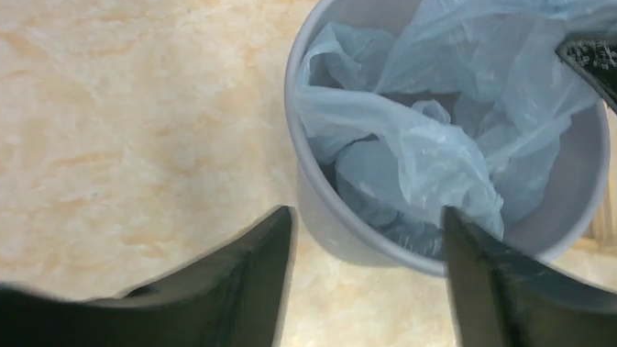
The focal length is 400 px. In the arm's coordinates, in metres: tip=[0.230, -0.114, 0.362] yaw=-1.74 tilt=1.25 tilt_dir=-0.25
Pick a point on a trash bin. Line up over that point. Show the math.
Trash bin: pixel (373, 1)
Going straight down, the gripper lands at: (302, 278)
Gap right in the image: about 0.027 m
Gap up in the image: about 0.196 m
Image right, in the arm's axes = (cos(yaw), sin(yaw)) = (cos(-1.74), sin(-1.74)) = (-0.168, -0.986)
Image up, in the arm's axes = (-sin(yaw), cos(yaw)) = (0.986, -0.168)
Move = gap right * image right + gap up * image up = 0.027 * (-0.168, -0.986) + 0.196 * (0.986, -0.168) = (0.189, -0.060) m
Target = tip + move = (0.230, -0.114) + (0.189, -0.060) = (0.419, -0.174) m
Length of the move = sqrt(0.189^2 + (-0.060)^2) = 0.198 m
Lined up already (within 0.02 m)? 0.198 >= 0.02, so no
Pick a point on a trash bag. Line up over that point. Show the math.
Trash bag: pixel (470, 63)
Going straight down, the gripper lands at: (302, 278)
Gap right in the image: about 0.087 m
Gap up in the image: about 0.123 m
Image right, in the arm's axes = (cos(yaw), sin(yaw)) = (cos(-1.74), sin(-1.74)) = (-0.168, -0.986)
Image up, in the arm's axes = (-sin(yaw), cos(yaw)) = (0.986, -0.168)
Move = gap right * image right + gap up * image up = 0.087 * (-0.168, -0.986) + 0.123 * (0.986, -0.168) = (0.107, -0.106) m
Target = tip + move = (0.230, -0.114) + (0.107, -0.106) = (0.337, -0.220) m
Length of the move = sqrt(0.107^2 + (-0.106)^2) = 0.151 m
Lined up already (within 0.02 m)? 0.151 >= 0.02, so no
